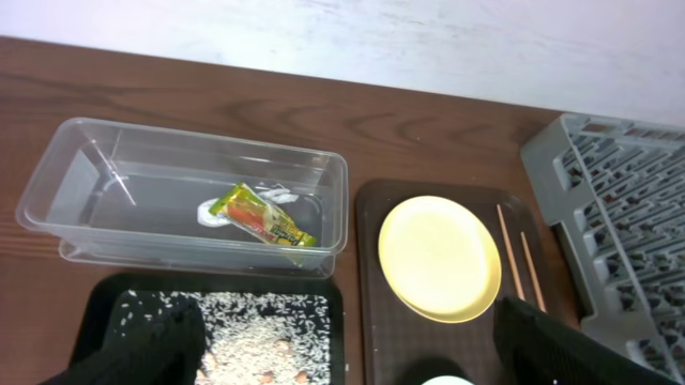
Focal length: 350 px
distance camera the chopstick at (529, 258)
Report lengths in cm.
approximately 53.7 cm
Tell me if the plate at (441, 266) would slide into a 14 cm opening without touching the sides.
no
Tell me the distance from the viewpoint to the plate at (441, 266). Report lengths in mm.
approximately 496 mm
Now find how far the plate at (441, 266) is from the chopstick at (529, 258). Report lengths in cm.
approximately 15.4 cm
